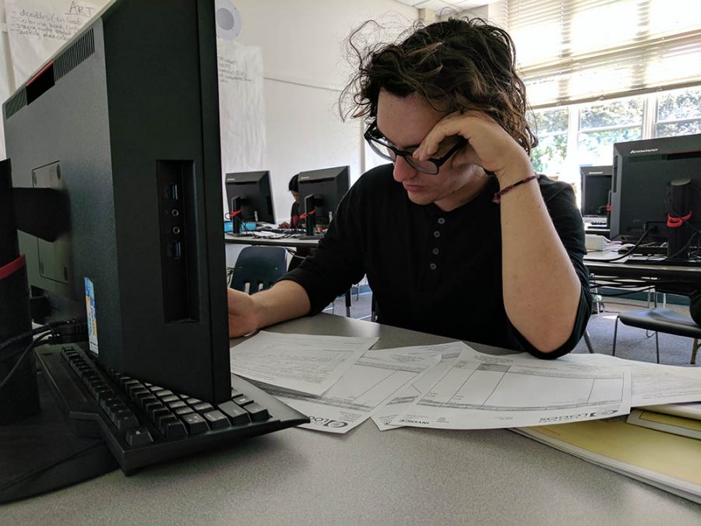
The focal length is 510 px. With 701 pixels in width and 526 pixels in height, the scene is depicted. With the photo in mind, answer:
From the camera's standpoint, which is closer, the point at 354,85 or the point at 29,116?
the point at 29,116

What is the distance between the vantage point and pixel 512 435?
20.1 inches

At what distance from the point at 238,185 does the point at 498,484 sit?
365 cm

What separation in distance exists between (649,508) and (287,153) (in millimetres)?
4591

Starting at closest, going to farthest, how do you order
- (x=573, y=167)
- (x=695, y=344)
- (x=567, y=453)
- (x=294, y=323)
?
(x=567, y=453) → (x=294, y=323) → (x=695, y=344) → (x=573, y=167)

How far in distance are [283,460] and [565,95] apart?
5.57m

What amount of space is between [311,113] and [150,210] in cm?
466

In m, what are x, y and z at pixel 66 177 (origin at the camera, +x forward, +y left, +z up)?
(0.51, 0.28, 0.09)

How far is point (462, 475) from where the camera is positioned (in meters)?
0.44

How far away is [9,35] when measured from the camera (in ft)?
10.6

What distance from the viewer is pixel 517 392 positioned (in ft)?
1.97

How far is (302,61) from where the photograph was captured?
477 centimetres

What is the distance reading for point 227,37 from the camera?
421 cm

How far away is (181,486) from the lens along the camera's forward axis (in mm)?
416

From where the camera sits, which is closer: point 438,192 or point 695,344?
point 438,192

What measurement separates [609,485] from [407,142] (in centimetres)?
67

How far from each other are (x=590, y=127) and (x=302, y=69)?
114 inches

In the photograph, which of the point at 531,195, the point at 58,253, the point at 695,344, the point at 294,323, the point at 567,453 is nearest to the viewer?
the point at 567,453

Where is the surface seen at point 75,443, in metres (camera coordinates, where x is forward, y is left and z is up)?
(0.46, 0.24, -0.16)

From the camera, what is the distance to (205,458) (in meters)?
0.46

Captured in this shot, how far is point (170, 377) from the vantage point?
47 cm

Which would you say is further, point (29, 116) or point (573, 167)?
point (573, 167)

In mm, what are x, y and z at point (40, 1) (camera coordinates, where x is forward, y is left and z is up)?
(3314, 2007, 1691)
